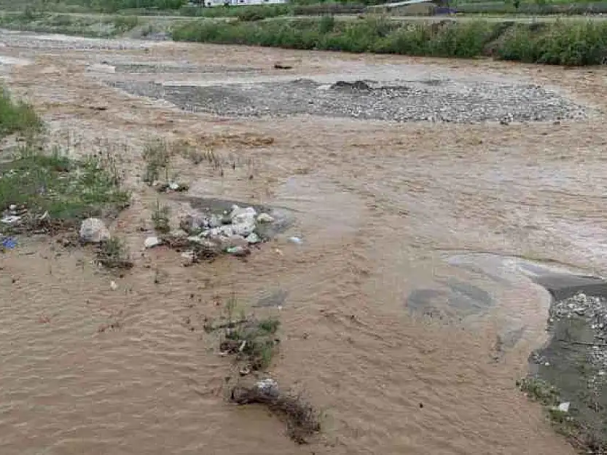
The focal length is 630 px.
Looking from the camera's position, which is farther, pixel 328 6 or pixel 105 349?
pixel 328 6

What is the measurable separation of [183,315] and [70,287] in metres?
2.06

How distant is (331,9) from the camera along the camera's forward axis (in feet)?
212

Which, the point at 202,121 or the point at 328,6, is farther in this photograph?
the point at 328,6

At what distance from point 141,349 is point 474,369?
429cm

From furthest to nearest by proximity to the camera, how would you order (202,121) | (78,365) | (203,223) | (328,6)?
(328,6), (202,121), (203,223), (78,365)

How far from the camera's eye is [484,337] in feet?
27.4

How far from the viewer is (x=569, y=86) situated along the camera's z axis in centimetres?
2719

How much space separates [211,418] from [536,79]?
26.8m

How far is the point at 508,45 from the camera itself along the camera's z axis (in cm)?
3630

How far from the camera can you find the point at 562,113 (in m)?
21.4

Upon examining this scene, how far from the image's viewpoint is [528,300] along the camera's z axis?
929 cm

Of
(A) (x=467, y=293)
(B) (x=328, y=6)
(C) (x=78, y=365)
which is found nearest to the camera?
(C) (x=78, y=365)

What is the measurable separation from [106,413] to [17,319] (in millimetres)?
2786

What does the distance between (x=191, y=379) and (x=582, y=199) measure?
32.7 feet

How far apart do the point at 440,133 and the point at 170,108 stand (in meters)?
11.0

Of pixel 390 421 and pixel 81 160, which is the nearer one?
pixel 390 421

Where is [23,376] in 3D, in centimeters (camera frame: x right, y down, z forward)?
(-338, 180, 782)

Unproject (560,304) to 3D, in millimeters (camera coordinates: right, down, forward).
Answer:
(3779, 1136, 8980)

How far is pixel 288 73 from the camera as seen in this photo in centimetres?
3475

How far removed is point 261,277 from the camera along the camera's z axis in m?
10.2

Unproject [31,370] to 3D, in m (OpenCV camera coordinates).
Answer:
(-3.33, 1.76, 7.91)

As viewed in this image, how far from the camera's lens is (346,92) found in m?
26.8
